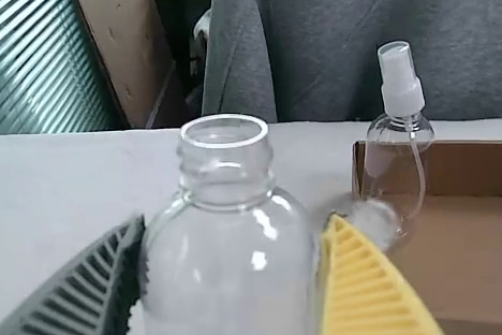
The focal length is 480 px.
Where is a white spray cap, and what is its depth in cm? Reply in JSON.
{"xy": [401, 88], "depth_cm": 29.4}
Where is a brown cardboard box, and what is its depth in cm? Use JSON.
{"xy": [463, 257], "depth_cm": 33.5}
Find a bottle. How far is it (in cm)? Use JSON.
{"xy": [399, 134], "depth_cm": 30.6}
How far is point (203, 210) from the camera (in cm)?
11.4
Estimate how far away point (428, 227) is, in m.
0.361
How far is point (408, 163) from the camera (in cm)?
31.4
